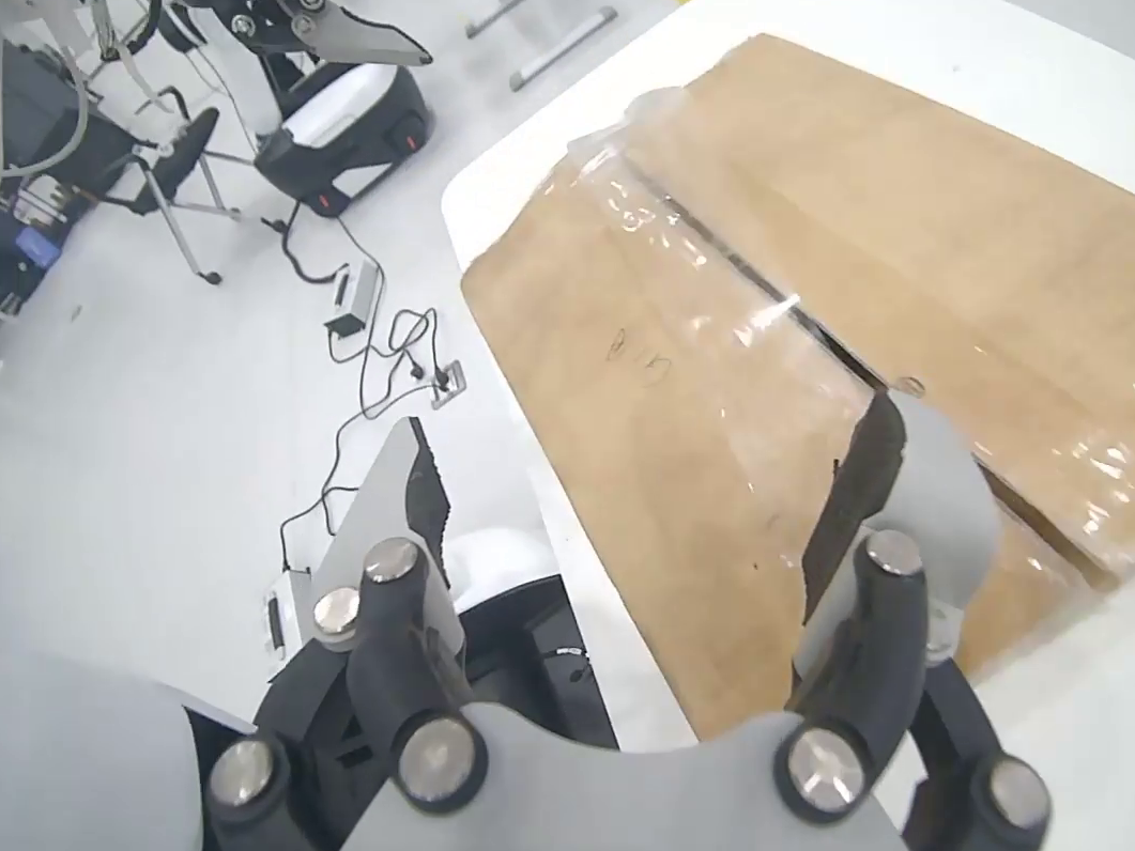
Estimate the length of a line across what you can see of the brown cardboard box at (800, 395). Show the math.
Real span ≈ 24.0 cm
Opposite edges: (588, 534), (1118, 189)
Span in pixels = √((1118 - 588)² + (534 - 189)²) = 632 px
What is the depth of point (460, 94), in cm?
210.7
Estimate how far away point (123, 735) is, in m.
0.349
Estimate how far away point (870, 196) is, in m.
0.211
